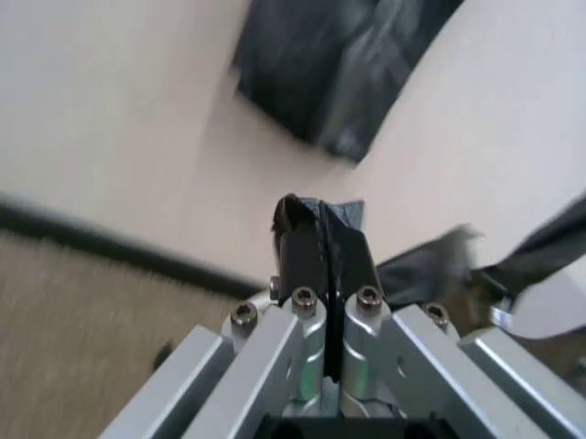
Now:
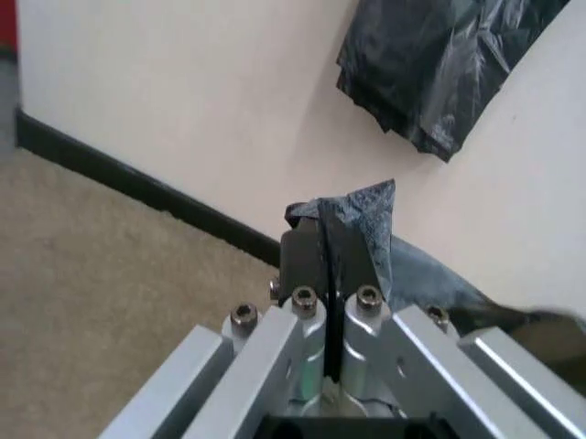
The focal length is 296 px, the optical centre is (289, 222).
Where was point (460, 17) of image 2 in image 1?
[358, 24]
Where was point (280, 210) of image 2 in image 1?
[190, 227]
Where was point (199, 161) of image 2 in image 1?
[83, 179]
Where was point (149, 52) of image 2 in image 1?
out of view
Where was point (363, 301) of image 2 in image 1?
on the gripper
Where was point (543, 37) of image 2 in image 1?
[433, 47]
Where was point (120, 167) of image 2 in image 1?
out of view
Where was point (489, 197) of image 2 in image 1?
[397, 195]
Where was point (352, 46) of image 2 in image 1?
[252, 49]
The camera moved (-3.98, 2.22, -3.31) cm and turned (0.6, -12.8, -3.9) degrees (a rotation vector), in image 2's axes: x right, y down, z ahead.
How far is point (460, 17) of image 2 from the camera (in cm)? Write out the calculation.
In image 1: (358, 24)
Lens distortion: small, but non-square pixels can throw off triangulation
Estimated depth ≈ 35.5 cm
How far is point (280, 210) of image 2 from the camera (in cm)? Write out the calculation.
In image 1: (190, 227)
Lens distortion: small
With the camera's turn undone = (190, 227) rotated by (-0.6, 12.8, 3.9) degrees = (259, 226)
Parallax in x = 259 - 280 = -21 px
Pixels from centre = 259 - 289 = -30 px
Depth = (focal length · move right - pixels from centre · move ahead) / parallax = (296 · (-3.98) - (-30) · (-3.31)) / (-21) = (-1178.08 - 99.3) / (-21) = -1277.38 / (-21) = 60.8 cm
